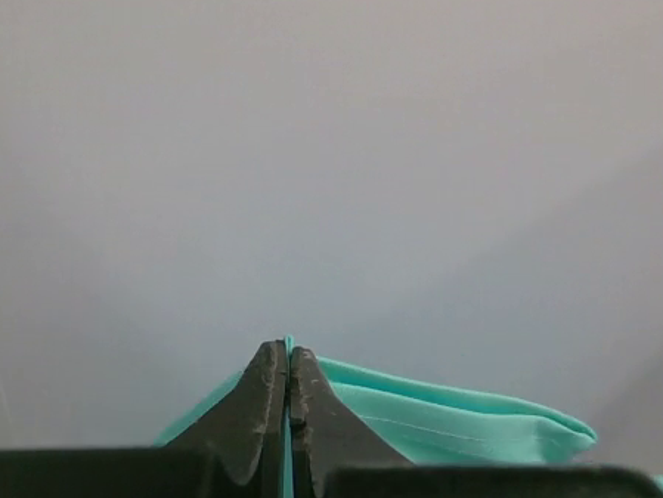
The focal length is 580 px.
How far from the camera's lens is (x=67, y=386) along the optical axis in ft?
1.53

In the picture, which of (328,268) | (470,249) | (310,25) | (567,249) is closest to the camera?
(310,25)

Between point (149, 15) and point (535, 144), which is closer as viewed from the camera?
point (149, 15)

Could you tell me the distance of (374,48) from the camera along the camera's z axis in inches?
17.97

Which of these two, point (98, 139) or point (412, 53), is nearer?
point (98, 139)

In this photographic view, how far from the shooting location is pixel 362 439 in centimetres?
8.7

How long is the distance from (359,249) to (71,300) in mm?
242

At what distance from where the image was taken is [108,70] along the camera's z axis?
0.40 meters

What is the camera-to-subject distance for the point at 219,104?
1.407 ft

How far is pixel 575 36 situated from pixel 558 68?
2.8 centimetres

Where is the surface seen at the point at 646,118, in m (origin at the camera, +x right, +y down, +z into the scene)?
(0.298, -0.123, 0.570)

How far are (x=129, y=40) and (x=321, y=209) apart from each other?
0.19 m

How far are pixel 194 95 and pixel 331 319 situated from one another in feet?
0.75

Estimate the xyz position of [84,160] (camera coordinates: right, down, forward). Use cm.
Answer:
(-17.7, -6.4, 40.8)

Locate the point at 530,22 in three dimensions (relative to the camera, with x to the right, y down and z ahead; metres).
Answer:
(0.164, -0.186, 0.496)

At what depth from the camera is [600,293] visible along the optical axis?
63.5 centimetres

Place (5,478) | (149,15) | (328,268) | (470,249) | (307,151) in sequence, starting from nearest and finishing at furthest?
(5,478), (149,15), (307,151), (328,268), (470,249)

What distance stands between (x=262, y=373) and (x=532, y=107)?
0.47 m

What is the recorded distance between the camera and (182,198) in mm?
441

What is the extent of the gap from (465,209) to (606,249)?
0.19 metres

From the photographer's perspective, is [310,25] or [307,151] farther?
[307,151]

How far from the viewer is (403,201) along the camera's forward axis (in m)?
0.51

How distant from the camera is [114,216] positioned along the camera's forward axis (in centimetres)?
42.7
